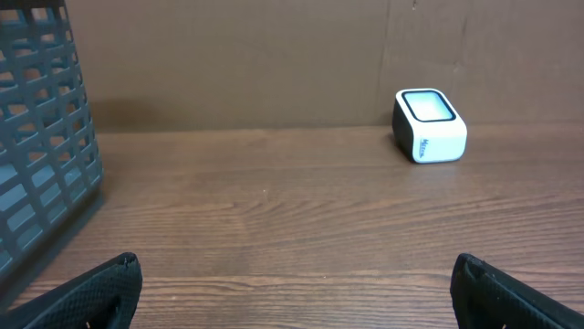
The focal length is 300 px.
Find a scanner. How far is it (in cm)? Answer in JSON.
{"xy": [429, 125], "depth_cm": 46.1}
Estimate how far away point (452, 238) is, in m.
0.337
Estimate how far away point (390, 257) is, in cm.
31.5
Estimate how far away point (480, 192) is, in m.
0.410
